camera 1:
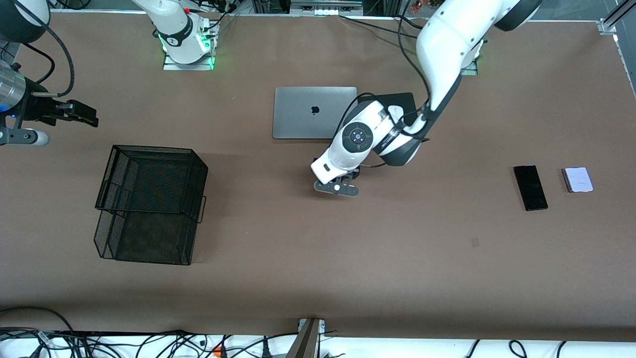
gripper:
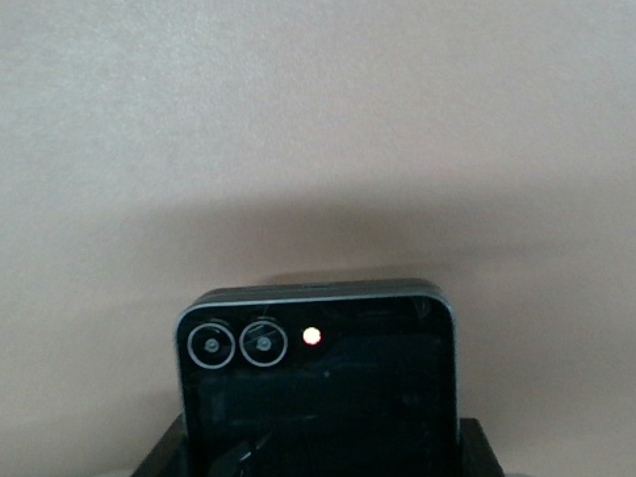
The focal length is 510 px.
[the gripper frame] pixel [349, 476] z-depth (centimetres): 14
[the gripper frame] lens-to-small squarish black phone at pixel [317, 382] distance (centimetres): 14
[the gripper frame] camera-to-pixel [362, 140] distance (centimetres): 18
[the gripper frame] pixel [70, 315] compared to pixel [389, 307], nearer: pixel [389, 307]
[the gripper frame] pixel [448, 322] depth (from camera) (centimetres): 14
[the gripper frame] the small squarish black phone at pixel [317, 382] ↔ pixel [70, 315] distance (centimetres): 10
